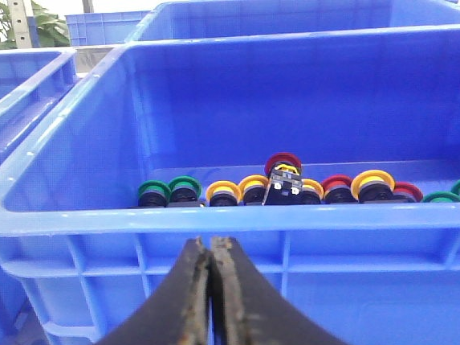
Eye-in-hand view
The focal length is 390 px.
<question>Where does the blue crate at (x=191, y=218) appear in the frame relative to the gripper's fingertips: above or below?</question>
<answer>The blue crate at (x=191, y=218) appears above the gripper's fingertips in the frame.</answer>
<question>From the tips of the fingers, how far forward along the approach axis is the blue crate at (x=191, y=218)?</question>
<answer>5.6 centimeters ahead.</answer>
